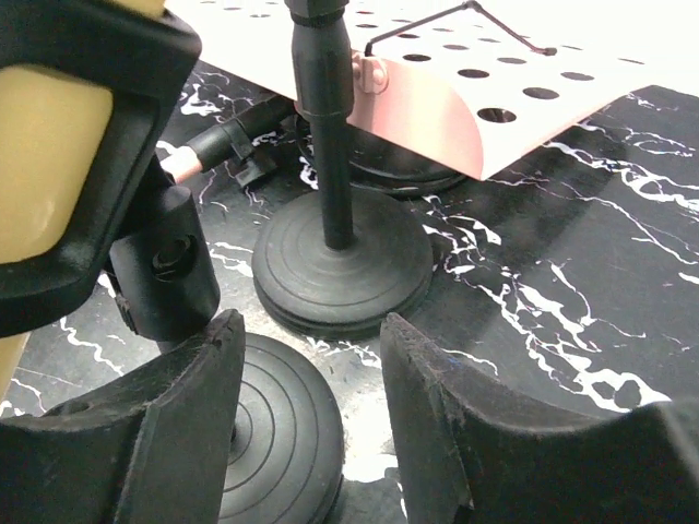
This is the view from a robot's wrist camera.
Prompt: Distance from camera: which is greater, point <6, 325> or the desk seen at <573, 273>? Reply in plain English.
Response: Measured from the camera, the farther of point <6, 325> and the desk seen at <573, 273> is the desk seen at <573, 273>.

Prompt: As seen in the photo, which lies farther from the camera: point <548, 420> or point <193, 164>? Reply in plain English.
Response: Ranking point <548, 420> and point <193, 164> by depth, the farther comes out as point <193, 164>.

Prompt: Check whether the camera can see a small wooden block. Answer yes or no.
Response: no

